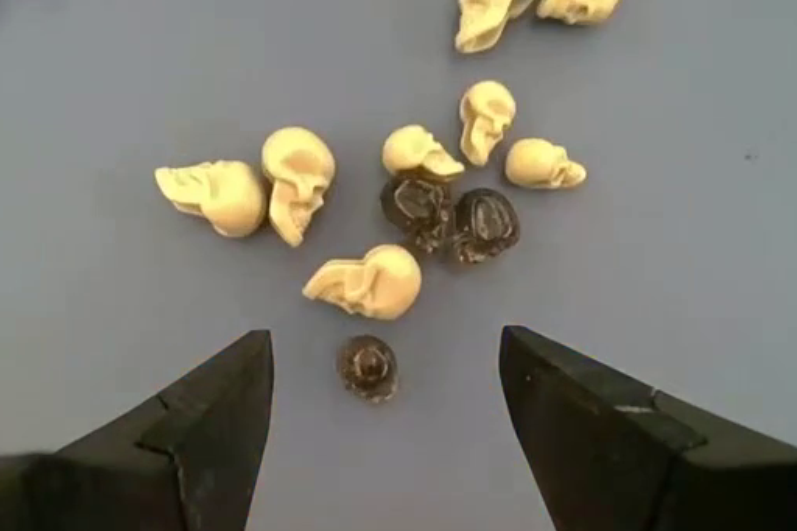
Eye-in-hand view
Looking at the cream skull at (299, 164), how wide is it? 1.7 centimeters
Please estimate the real-world length of the cream skull at (299, 164), taking its longest visible dimension. 2.9 centimeters
Estimate the camera's range to the cream skull at (299, 164). 14.6 centimeters
